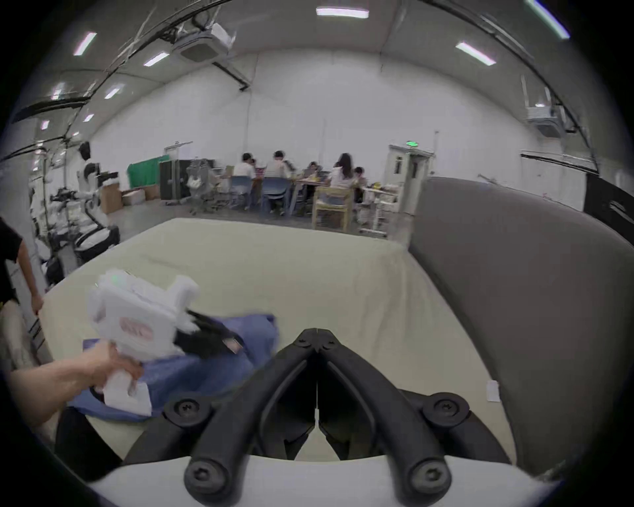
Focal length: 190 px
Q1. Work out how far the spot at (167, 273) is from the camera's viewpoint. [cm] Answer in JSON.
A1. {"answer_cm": 65.4}

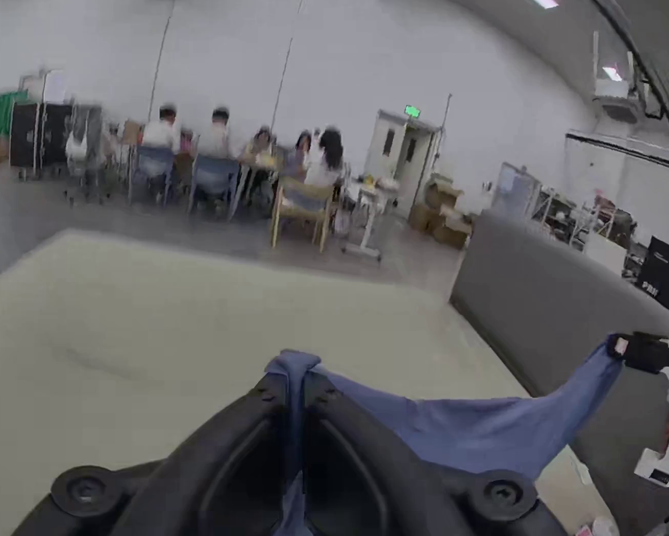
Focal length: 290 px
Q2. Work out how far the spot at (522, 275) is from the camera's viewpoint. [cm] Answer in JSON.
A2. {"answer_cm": 104.3}

